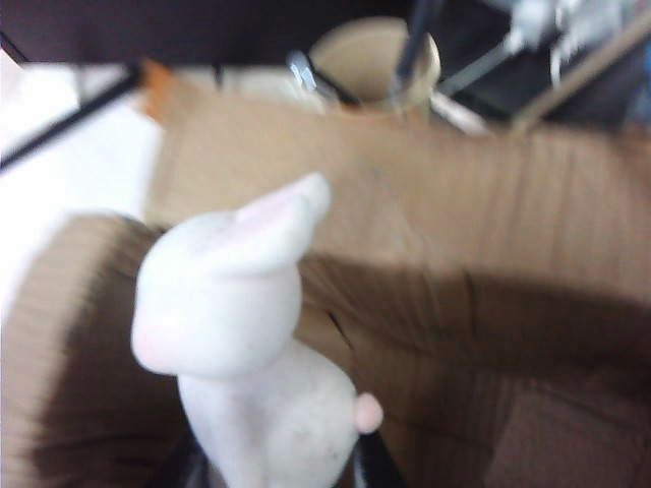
What's the z-distance of the spot at (496, 445) from the camera? 21.5 centimetres
Estimate the camera's range to the spot at (192, 63). 37.0 centimetres
Measured from the camera, is the spot at (598, 461) farther than the spot at (148, 355)? yes
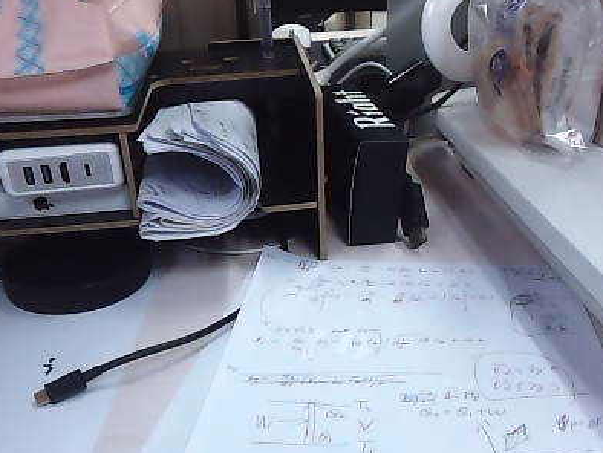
What's the z-distance of the spot at (213, 192) from the camera? 46.1 centimetres
Estimate the camera's range to the spot at (141, 153). 47.7 centimetres
Measured from the camera, is the spot at (88, 432) farther than the spot at (118, 187)? no
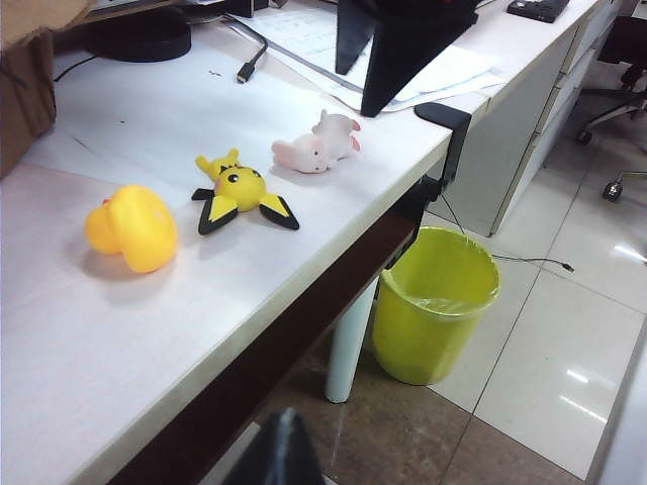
What's the z-distance of the spot at (59, 56) from the camera? 47.4 centimetres
Estimate the camera's range to the spot at (362, 194). 33.6 centimetres
Measured from the camera, is the spot at (147, 102) farther than the spot at (614, 359)? no
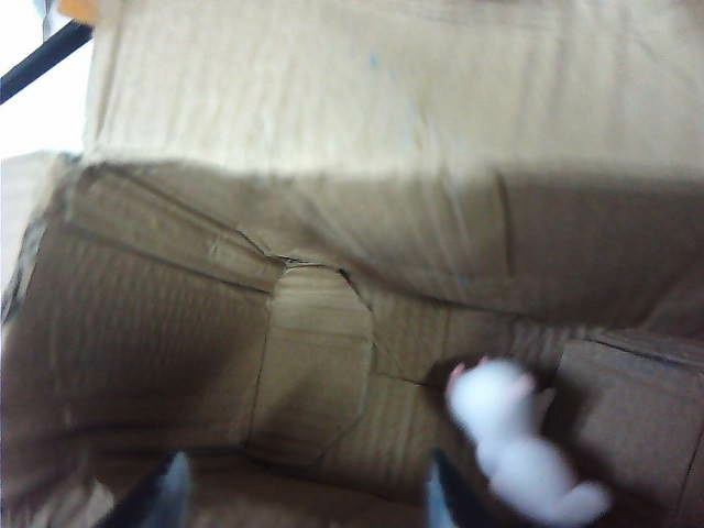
What's the z-distance of the spot at (429, 61) from the camera? 11.6 centimetres
Estimate the camera's range to the spot at (340, 114). 12.0 centimetres
Measured from the camera, is the spot at (223, 468) farther than the spot at (310, 205)? yes
